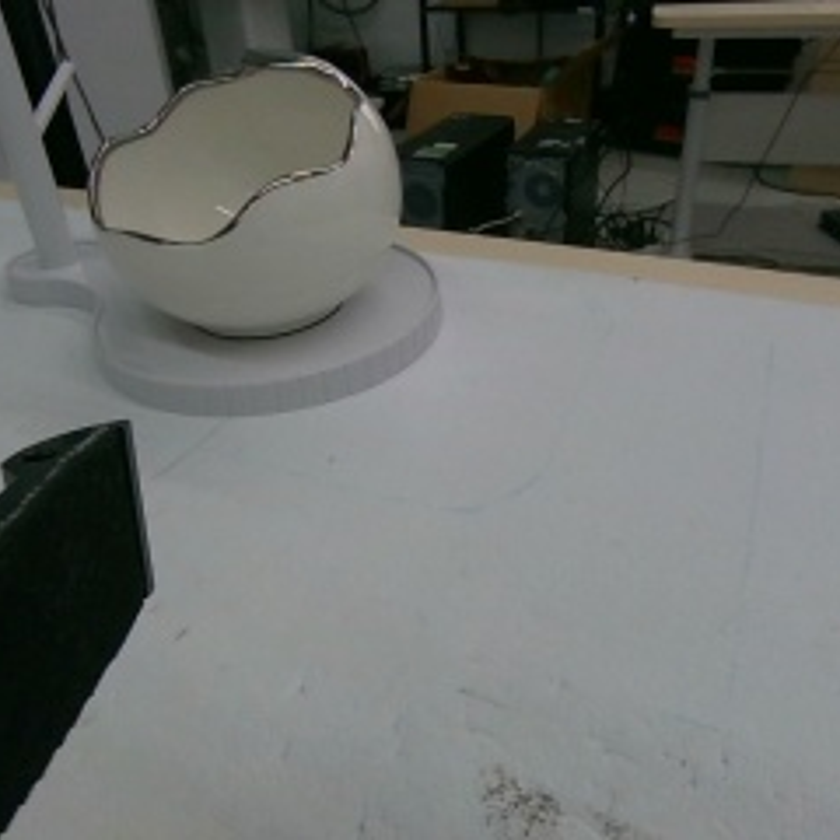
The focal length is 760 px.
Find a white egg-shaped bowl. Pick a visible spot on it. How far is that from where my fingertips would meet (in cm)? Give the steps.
Where the fingertips would meet: pixel (483, 463), depth ≈ 11.2 cm
White egg-shaped bowl: pixel (257, 250), depth ≈ 28.8 cm
Forward = object depth - fingertip depth = 28.8 - 11.2 = 17.6 cm
Right of the fingertips ≈ -7.2 cm
Down from the fingertips ≈ -7.0 cm
Distance = sqrt(forward^2 + right^2 + down^2) = sqrt(17.6^2 + (-7.2)^2 + (-7.0)^2) = 20.3 cm
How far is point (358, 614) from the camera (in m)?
0.224
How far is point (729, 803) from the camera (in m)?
0.172
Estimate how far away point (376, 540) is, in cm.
24.9
